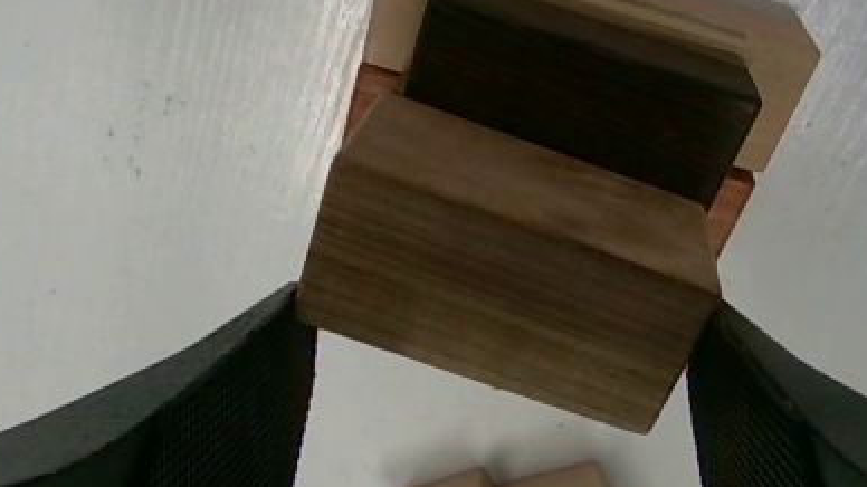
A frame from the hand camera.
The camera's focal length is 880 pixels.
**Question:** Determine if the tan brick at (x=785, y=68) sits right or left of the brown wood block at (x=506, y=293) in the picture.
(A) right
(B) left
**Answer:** A

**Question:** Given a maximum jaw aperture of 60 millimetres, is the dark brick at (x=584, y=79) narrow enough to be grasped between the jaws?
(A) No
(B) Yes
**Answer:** B

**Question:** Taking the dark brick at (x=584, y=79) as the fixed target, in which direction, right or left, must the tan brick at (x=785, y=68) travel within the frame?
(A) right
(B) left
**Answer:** B

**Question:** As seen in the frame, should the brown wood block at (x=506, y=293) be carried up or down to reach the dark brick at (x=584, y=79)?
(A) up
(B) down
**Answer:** A

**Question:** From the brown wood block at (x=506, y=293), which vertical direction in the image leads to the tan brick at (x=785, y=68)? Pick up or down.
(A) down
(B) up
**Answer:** B

